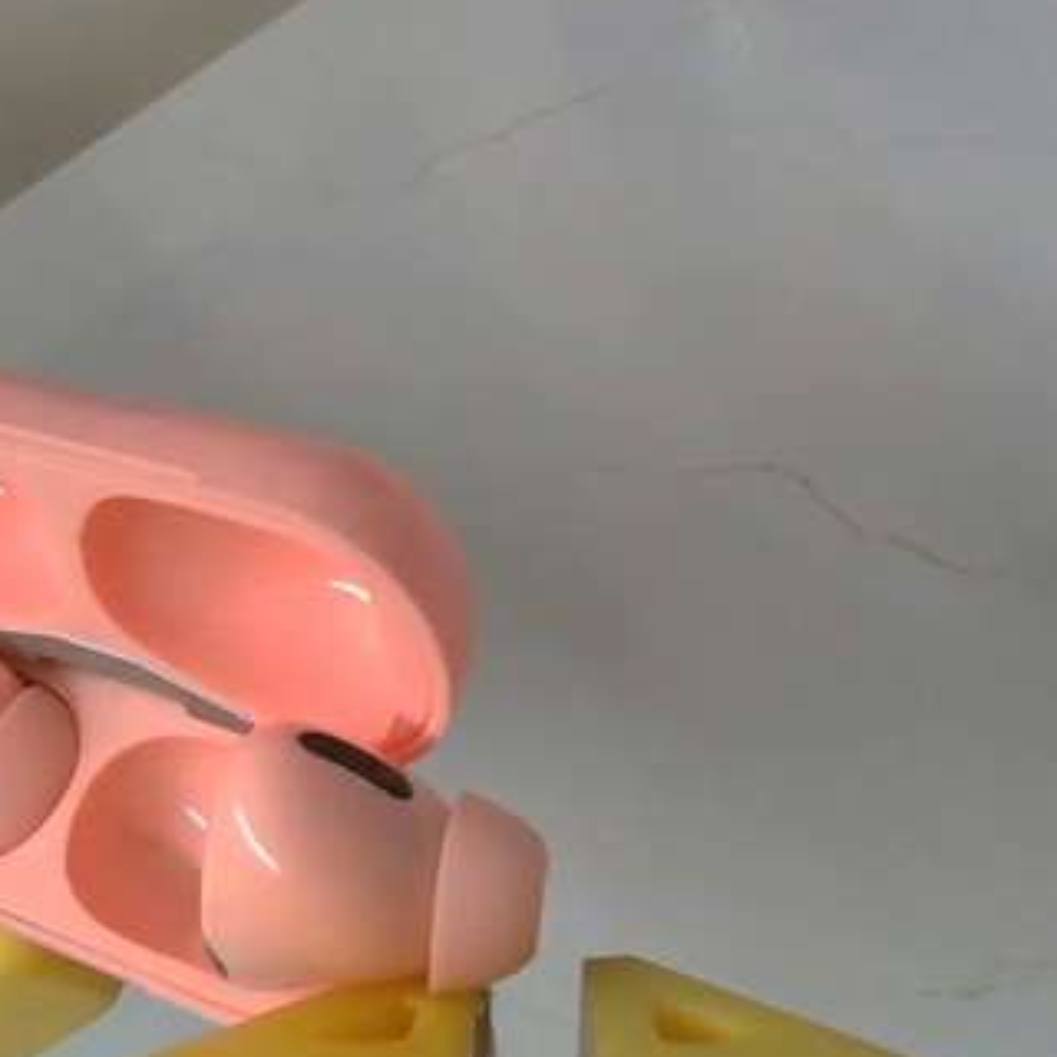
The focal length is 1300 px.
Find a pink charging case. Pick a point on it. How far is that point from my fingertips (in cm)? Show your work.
Where the fingertips would meet: pixel (530, 1015), depth ≈ 9.4 cm
Pink charging case: pixel (242, 569), depth ≈ 8.9 cm
Forward = object depth − fingertip depth = 8.9 − 9.4 = -0.5 cm
Right of the fingertips ≈ -2.0 cm
Down from the fingertips ≈ -3.2 cm
Straight-line distance = √(forward² + right² + down²) = √((-0.5)² + (-2.0)² + (-3.2)²) = 3.8 cm
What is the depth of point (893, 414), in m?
0.373
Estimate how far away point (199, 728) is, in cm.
9.5
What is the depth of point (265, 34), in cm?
63.0
